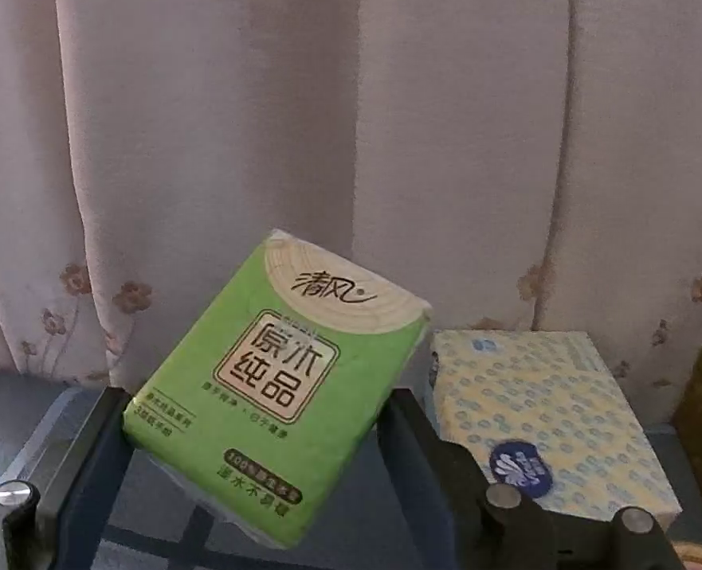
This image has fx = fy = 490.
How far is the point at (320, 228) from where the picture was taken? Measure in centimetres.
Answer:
~22.3cm
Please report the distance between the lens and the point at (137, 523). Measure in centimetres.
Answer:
~17.8cm
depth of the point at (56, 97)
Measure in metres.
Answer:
~0.181m
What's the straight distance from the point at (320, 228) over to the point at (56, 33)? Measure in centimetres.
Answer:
~15.4cm
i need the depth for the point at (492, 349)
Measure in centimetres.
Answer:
~23.2cm
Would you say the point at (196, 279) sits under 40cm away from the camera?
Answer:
Yep
